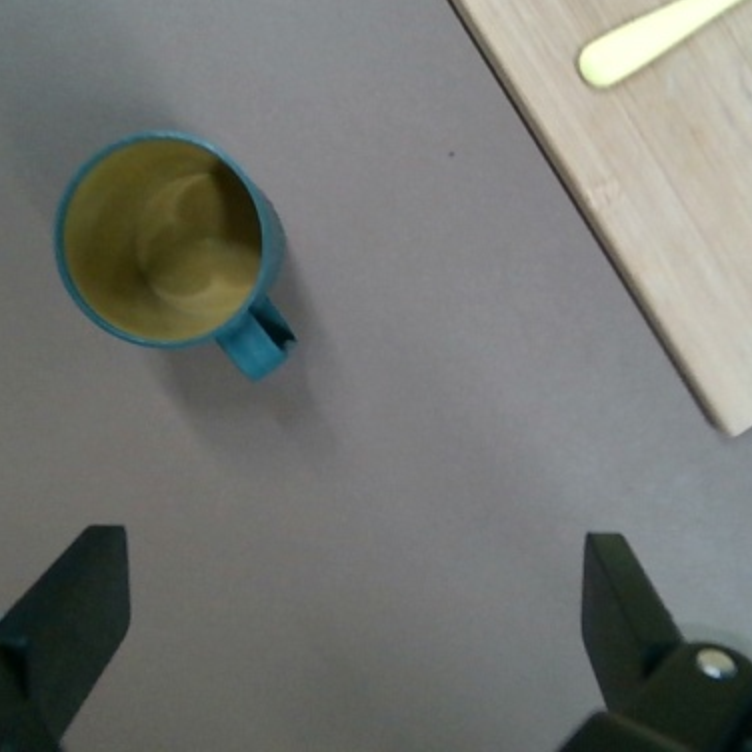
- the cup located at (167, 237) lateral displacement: 11 cm to the left
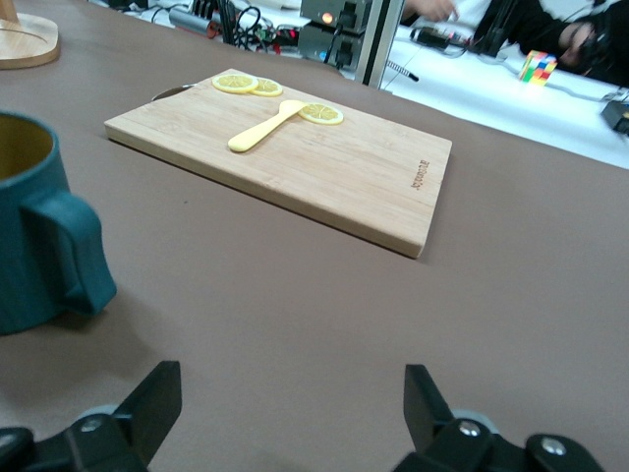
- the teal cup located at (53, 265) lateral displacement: 13 cm to the left
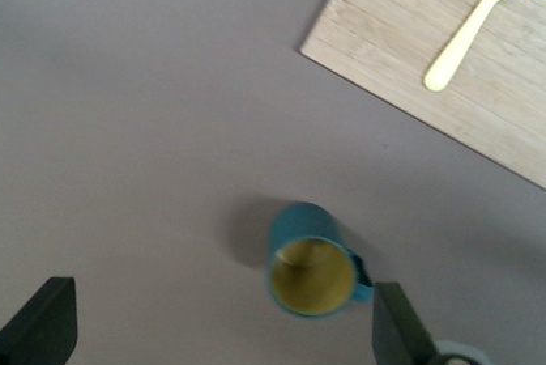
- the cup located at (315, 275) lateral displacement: 7 cm to the right
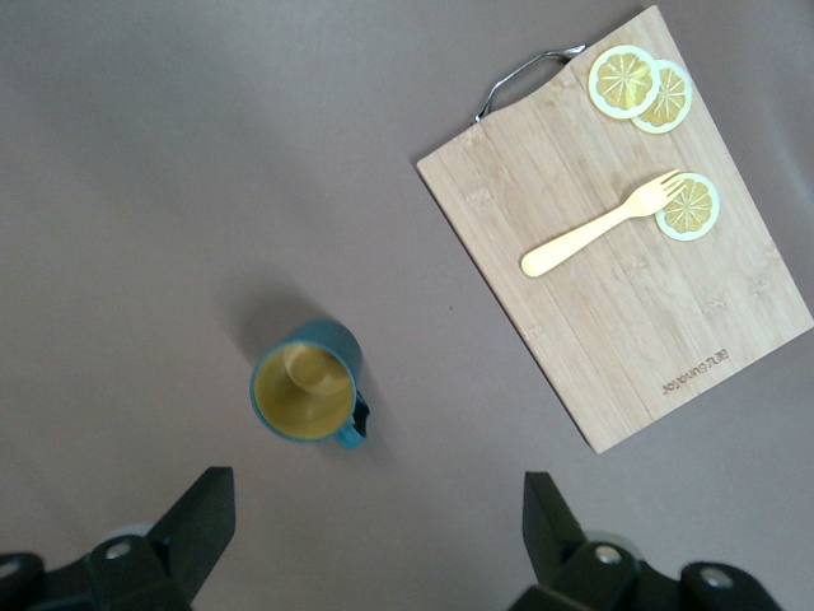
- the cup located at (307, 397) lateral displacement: 9 cm to the left
